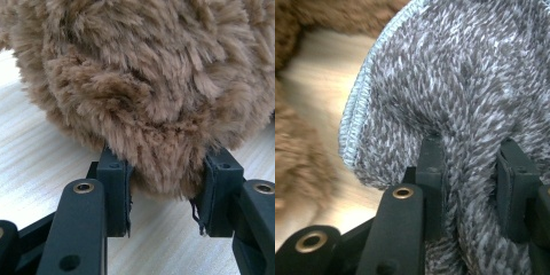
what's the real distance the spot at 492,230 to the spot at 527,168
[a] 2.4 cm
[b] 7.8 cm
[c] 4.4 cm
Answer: a
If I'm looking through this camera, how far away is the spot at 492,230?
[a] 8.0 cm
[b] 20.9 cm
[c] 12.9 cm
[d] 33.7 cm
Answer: a
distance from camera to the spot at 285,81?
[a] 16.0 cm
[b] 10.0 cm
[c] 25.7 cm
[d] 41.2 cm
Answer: a
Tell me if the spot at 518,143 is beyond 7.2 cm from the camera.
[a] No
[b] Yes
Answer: b
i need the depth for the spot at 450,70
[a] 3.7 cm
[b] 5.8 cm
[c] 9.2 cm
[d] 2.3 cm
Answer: c
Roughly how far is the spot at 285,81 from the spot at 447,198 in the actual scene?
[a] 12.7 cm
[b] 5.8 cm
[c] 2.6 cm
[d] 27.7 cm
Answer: a
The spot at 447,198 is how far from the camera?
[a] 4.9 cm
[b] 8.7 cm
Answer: b
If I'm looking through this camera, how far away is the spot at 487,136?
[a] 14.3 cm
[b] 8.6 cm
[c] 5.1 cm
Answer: b
